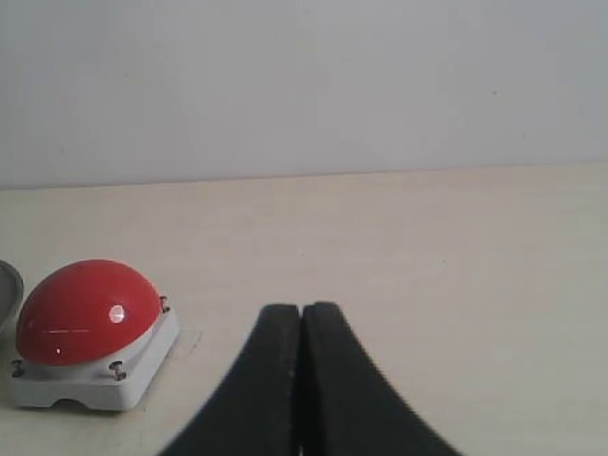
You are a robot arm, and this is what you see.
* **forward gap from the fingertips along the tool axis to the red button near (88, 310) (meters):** 0.26
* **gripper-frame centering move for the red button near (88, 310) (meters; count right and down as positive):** (-0.12, 0.15)
